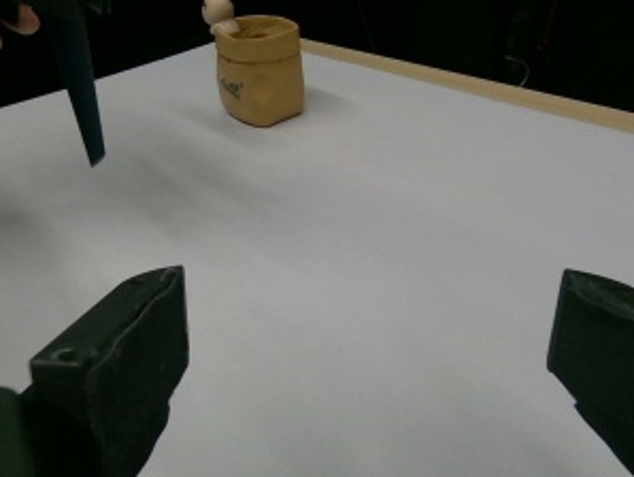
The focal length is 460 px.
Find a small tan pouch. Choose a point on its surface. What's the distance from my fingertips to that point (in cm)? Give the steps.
Where the fingertips would meet: pixel (359, 282), depth ≈ 11.2 cm
Small tan pouch: pixel (258, 54), depth ≈ 38.1 cm
Ahead = object depth − fingertip depth = 38.1 − 11.2 = 26.9 cm
Right of the fingertips ≈ -6.2 cm
Down from the fingertips ≈ -17.2 cm
Total distance = √(ahead² + right² + down²) = √(26.9² + (-6.2)² + (-17.2)²) = 32.5 cm
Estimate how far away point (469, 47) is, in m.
1.515
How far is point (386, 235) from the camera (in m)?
0.289
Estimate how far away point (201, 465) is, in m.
0.185
